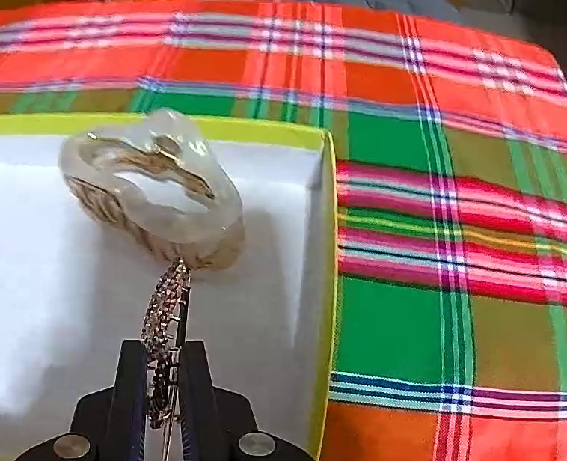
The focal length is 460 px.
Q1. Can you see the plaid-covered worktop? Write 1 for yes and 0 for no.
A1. 1

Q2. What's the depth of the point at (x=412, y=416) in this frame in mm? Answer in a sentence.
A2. Its depth is about 155 millimetres.

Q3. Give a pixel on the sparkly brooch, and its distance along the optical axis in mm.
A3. (x=167, y=319), 131 millimetres

